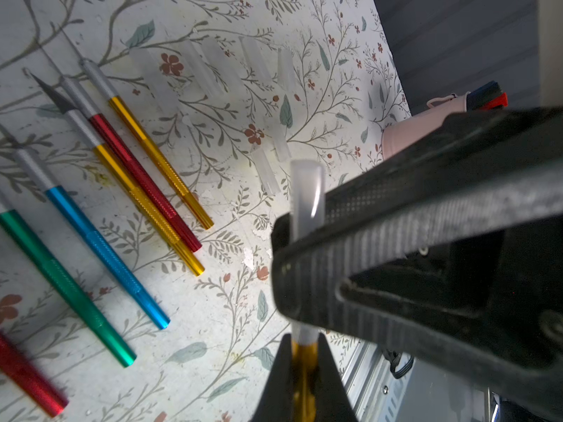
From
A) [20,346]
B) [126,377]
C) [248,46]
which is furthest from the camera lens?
[248,46]

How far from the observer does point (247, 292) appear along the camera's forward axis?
19.6 cm

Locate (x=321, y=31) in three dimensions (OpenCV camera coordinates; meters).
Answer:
(0.052, -0.215, 0.297)

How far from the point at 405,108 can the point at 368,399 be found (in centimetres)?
44.8

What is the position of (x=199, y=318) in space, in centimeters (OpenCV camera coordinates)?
(-5.7, 7.0, 17.1)

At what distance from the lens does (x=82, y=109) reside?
0.467ft

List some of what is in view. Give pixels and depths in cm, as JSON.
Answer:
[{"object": "gold knife", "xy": [304, 380], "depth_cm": 7.2}]

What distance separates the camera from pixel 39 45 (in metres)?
0.138

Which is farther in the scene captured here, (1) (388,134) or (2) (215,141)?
(1) (388,134)

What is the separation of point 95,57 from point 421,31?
512 mm

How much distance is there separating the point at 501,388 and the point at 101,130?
199 mm

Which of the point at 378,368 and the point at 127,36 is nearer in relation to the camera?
the point at 127,36

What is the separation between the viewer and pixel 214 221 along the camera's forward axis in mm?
186

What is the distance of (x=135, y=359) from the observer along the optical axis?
14.7 centimetres

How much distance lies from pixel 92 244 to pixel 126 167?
1.78 inches

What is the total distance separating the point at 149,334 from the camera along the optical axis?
15.3 centimetres

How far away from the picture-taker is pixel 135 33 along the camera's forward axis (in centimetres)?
16.7

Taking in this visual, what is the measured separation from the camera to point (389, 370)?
0.301m
